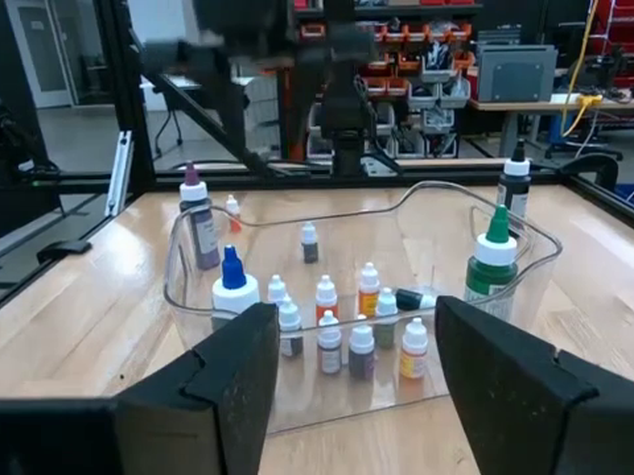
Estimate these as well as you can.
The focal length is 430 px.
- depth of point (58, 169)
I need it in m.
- approximately 0.81 m
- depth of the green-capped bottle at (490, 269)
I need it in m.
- approximately 0.29 m
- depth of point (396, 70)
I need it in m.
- approximately 2.17 m
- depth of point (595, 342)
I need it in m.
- approximately 0.35 m
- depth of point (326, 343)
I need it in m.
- approximately 0.25 m
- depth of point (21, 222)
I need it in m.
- approximately 2.63 m
